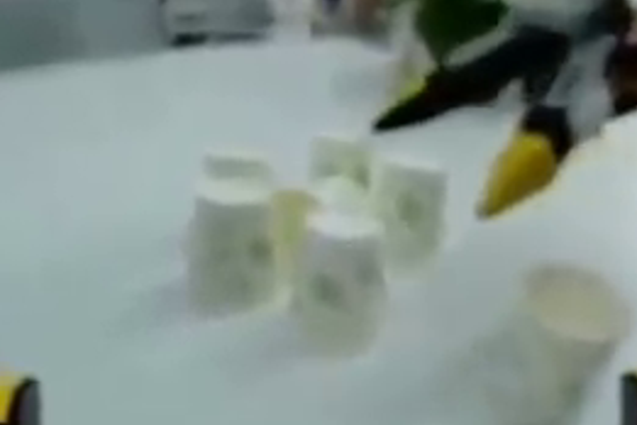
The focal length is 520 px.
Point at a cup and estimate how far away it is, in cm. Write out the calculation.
Location: (233, 257)
Edges: (189, 245), (274, 245)
Apparent size = 274 - 189 = 85 px
Physical size: about 6.0 cm
Depth = focal length * physical size / apparent size = 520 * 6.0 / 85 = 36.7 cm
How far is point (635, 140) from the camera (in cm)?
82.0
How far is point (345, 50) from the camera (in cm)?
130.9
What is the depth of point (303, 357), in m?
0.32
